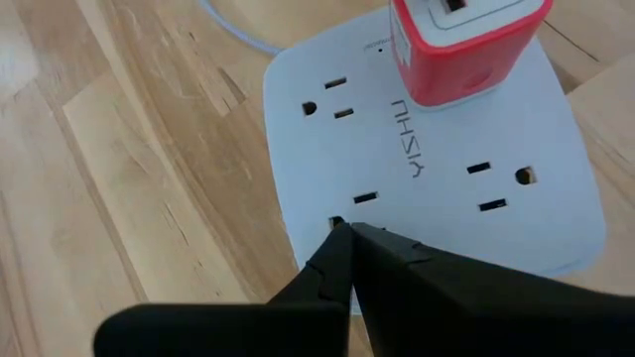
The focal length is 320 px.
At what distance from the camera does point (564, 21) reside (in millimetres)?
154

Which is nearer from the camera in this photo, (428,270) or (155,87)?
(428,270)

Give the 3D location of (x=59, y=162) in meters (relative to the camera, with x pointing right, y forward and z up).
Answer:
(-0.172, 0.212, 0.013)

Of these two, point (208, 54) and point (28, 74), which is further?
point (28, 74)

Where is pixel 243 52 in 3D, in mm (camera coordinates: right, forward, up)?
(-44, 192, 78)

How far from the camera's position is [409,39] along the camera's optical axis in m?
0.090

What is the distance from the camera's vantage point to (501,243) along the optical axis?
0.369ft

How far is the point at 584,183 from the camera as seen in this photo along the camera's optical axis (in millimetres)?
110

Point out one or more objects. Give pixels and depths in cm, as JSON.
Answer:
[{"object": "white power strip", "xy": [447, 170], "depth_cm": 11.8}, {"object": "red-and-white USB charger", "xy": [466, 50], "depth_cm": 8.7}]

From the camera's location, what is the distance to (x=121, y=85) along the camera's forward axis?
0.685 feet

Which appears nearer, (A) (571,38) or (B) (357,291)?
(B) (357,291)

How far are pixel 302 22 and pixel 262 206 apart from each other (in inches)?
4.30

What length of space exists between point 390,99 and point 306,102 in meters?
0.034

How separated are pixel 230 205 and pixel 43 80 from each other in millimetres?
173

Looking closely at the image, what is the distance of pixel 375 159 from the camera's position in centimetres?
12.3

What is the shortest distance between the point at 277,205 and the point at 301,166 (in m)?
0.054

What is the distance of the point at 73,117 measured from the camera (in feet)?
0.703

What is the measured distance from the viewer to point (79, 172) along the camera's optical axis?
207mm
